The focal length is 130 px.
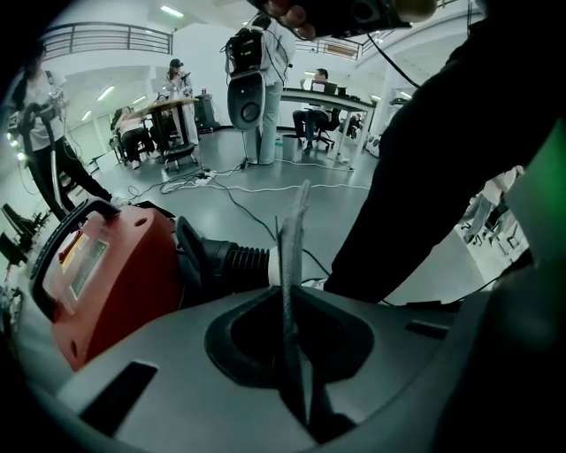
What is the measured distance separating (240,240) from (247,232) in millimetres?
58

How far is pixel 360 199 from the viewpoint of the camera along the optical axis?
3.290 ft

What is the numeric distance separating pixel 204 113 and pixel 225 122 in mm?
750

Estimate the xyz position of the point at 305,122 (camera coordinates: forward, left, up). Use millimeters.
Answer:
(1806, -326, 1582)

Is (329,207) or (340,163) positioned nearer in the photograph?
(329,207)

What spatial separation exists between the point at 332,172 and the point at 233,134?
8.434 ft

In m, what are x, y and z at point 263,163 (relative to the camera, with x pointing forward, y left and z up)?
(1.313, 0.216, 0.620)

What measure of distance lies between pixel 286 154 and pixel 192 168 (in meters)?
1.047

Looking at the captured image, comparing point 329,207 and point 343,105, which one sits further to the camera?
point 343,105

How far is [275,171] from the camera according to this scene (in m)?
1.217

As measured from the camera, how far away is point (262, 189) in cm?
96.4

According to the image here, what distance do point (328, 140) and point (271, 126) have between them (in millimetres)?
1694

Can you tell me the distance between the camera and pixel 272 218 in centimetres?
75.9

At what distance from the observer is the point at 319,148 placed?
2089 millimetres

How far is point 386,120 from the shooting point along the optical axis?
215.3 cm

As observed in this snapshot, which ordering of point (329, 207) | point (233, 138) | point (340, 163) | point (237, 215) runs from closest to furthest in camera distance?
point (237, 215) < point (329, 207) < point (340, 163) < point (233, 138)

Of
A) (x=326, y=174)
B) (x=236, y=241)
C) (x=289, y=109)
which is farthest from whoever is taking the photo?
(x=289, y=109)

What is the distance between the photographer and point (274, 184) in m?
1.038

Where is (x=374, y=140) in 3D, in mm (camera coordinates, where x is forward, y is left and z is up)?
(2295, -1933, 1784)

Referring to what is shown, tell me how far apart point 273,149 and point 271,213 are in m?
0.851

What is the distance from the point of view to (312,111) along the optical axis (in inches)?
67.75

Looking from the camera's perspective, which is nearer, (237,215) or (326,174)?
(237,215)

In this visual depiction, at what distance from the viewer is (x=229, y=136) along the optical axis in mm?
2433
